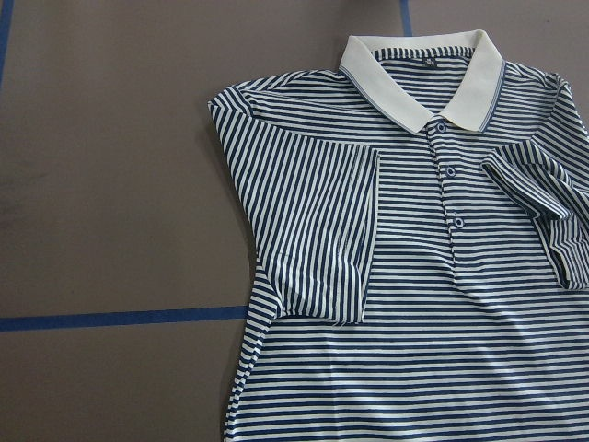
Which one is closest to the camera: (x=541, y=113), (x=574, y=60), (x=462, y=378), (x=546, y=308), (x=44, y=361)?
(x=44, y=361)

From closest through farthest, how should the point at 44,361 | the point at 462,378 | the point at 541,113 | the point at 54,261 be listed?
the point at 44,361 < the point at 54,261 < the point at 462,378 < the point at 541,113

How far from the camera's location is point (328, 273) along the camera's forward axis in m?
0.365

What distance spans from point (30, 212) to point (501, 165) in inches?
16.85

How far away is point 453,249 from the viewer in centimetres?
39.3

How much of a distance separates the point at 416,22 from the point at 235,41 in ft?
0.680

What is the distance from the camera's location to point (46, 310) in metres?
0.325

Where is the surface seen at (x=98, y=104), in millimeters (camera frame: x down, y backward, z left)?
(-107, -383, 175)

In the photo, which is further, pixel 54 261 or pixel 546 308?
pixel 546 308

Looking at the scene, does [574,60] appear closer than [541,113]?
No

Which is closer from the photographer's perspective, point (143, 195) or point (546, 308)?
point (143, 195)

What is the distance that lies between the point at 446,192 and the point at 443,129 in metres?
0.070

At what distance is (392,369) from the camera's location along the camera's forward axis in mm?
353

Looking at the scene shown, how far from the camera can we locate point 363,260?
378 millimetres

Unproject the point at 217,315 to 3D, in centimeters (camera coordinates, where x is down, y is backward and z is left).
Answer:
(7.4, -34.6, 6.2)

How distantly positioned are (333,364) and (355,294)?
59 millimetres

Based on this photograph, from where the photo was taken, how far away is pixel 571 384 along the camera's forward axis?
37.6 centimetres

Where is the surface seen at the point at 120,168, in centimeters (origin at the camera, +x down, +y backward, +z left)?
(-4.7, -36.8, 15.0)

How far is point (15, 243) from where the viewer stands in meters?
0.336

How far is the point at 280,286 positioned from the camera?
35.1cm

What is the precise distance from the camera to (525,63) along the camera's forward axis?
48.7 cm

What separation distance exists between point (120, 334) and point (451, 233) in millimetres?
297

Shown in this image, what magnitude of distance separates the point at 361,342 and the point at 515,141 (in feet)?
0.891
